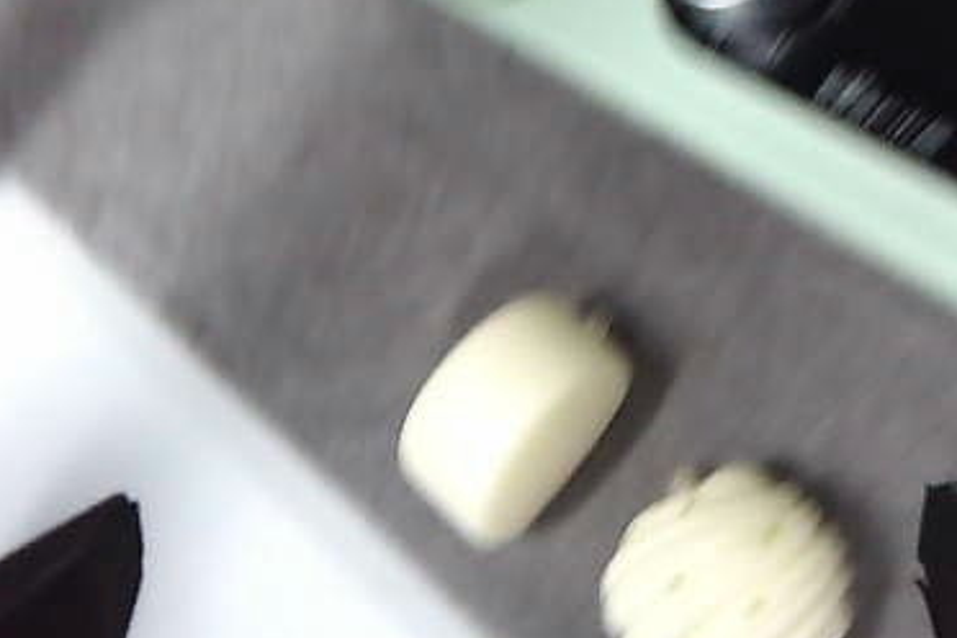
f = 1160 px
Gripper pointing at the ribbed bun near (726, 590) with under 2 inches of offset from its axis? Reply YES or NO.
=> NO
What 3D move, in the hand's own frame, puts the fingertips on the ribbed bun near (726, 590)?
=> 1.7 inches right, 3.7 inches down and 4.5 inches forward
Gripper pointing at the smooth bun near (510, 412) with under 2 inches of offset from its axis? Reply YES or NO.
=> NO
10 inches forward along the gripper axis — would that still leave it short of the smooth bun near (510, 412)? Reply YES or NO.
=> NO
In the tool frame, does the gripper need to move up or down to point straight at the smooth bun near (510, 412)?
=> down
